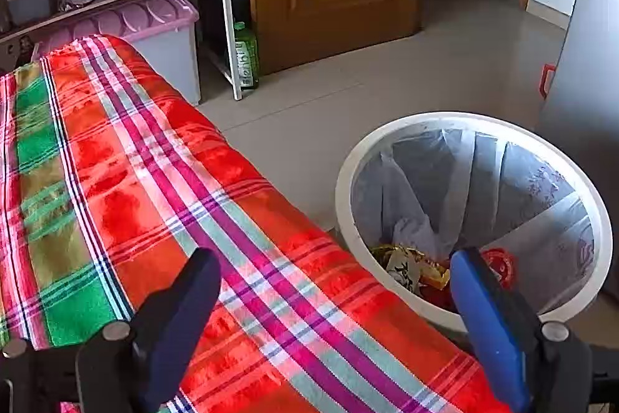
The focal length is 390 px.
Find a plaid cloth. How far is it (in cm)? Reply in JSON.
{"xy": [55, 196], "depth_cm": 21.9}
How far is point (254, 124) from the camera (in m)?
1.15
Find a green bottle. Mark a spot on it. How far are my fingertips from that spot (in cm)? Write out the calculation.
Where the fingertips would meet: at (333, 251), depth: about 13.1 cm
Green bottle: at (246, 52), depth: about 120.3 cm
Forward = object depth - fingertip depth = 120.3 - 13.1 = 107.2 cm
Right of the fingertips: about -28.5 cm
Down from the fingertips: about -35.6 cm
Straight-line distance = sqrt(forward^2 + right^2 + down^2) = sqrt(107.2^2 + (-28.5)^2 + (-35.6)^2) = 116.5 cm
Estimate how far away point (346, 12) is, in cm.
142.2
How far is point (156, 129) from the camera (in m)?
0.28
